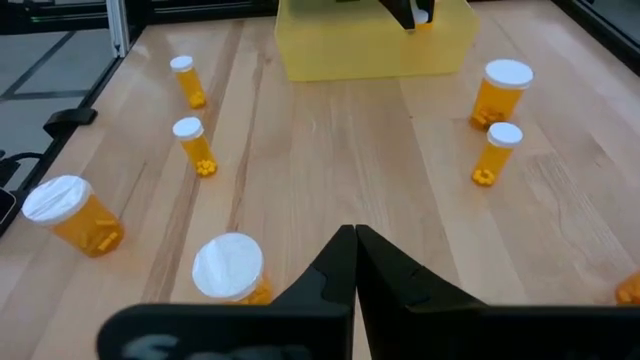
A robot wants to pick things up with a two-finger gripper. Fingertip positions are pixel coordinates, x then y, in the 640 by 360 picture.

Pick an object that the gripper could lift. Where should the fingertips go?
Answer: [[467, 147], [520, 167]]

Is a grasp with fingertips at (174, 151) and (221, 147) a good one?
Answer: Yes

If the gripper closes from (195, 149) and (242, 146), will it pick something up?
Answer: No

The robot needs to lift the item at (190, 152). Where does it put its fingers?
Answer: [[175, 158], [220, 139]]

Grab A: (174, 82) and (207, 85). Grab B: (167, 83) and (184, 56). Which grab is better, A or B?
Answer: A

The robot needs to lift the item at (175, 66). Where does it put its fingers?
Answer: [[165, 88], [215, 80]]

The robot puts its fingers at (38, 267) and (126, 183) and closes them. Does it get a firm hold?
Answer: Yes

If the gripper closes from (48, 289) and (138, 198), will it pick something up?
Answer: No

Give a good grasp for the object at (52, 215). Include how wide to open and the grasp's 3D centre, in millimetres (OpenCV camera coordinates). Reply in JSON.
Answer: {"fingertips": [[40, 247], [113, 191]], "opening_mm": 66, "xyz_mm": [-206, 31, 272]}

